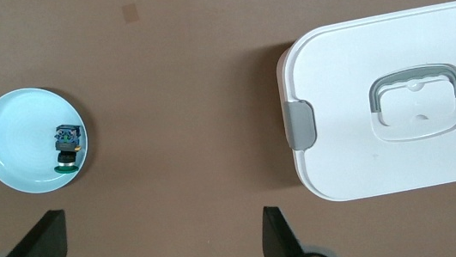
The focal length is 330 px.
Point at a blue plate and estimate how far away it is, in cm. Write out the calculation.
Pixel: (19, 125)
Edge pixels: (33, 88), (33, 192)
Size in pixels = 192 - 88 = 104 px
Physical size: about 18.2 cm
Depth = focal length * physical size / size in pixels = 330 * 18.2 / 104 = 57.8 cm
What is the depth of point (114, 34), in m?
0.563
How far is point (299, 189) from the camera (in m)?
0.602
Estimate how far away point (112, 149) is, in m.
0.587
